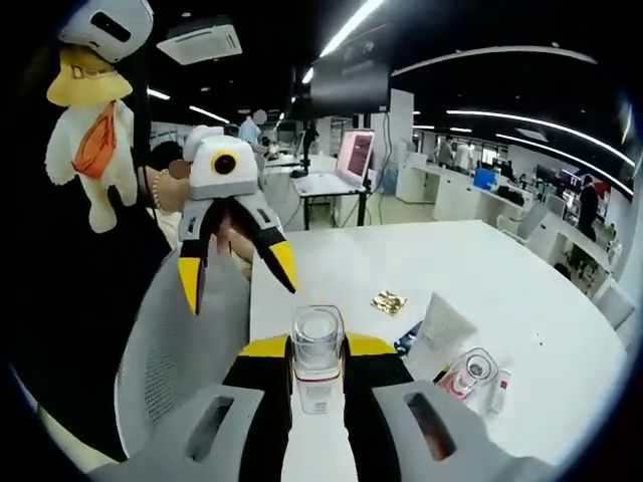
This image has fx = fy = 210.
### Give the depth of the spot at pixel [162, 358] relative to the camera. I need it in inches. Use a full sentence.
The distance from the camera to the spot at pixel [162, 358] is 6.7 inches.

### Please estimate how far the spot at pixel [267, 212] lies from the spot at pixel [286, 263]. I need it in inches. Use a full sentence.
The distance separating the spot at pixel [267, 212] and the spot at pixel [286, 263] is roughly 2.7 inches.

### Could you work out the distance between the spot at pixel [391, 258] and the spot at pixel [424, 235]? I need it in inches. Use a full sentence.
From the spot at pixel [391, 258] to the spot at pixel [424, 235] it is 10.3 inches.

